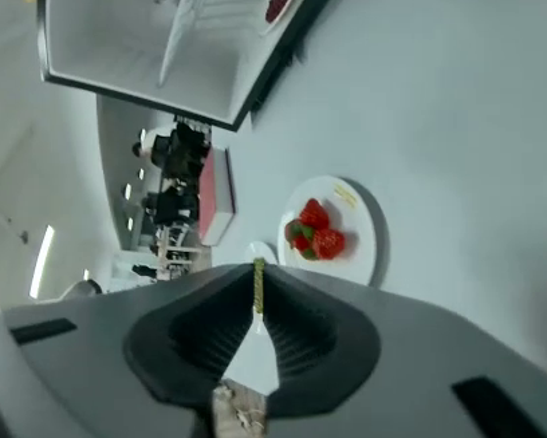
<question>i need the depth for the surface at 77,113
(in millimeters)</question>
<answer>Approx. 1887 mm</answer>
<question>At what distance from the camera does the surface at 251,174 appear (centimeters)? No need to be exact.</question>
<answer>Approx. 44 cm</answer>
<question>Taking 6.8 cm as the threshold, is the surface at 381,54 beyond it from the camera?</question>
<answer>Yep</answer>
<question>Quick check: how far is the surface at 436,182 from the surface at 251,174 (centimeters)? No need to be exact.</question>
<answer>Approx. 36 cm</answer>
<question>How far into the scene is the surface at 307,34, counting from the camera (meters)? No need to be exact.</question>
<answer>Approx. 0.27 m</answer>
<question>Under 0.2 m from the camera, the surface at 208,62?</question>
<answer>Nope</answer>
